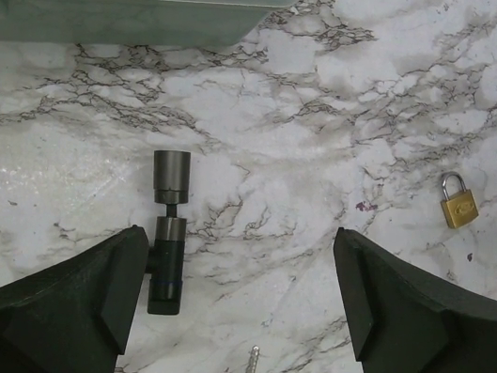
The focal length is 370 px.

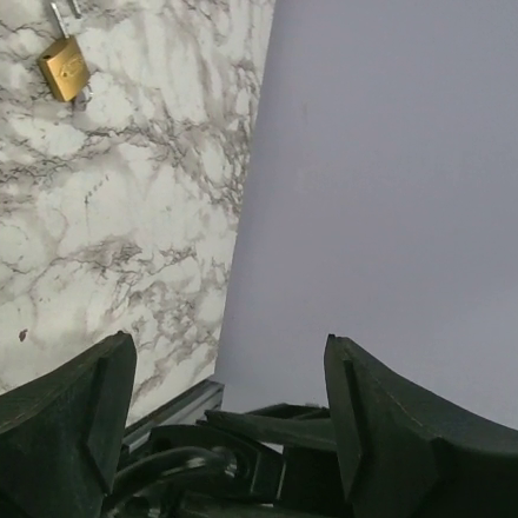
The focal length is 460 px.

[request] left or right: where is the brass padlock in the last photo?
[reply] Left.
